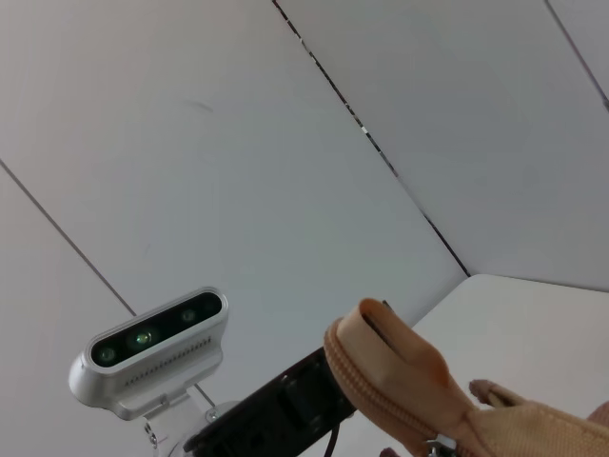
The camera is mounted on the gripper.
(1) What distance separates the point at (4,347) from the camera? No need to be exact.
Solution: 28 inches
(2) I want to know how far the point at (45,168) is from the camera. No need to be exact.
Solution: 28 inches
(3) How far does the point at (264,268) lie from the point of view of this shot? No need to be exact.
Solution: 31 inches
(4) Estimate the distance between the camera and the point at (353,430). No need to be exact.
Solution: 28 inches
